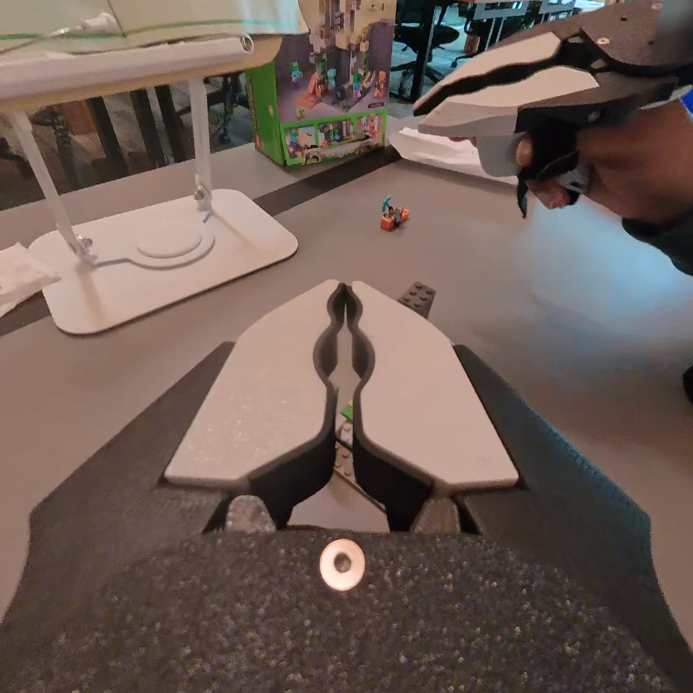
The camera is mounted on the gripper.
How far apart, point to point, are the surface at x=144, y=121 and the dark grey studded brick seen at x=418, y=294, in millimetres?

Estimated: 1991 mm.

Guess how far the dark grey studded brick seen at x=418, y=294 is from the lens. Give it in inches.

It's 9.6 in away.

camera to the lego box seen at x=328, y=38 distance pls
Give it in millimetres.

That's 427 mm.

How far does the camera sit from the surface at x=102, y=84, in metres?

About 0.234 m.

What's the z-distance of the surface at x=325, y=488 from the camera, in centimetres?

The surface at x=325, y=488 sits about 23.6 cm away.

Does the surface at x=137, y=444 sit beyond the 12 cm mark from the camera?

no

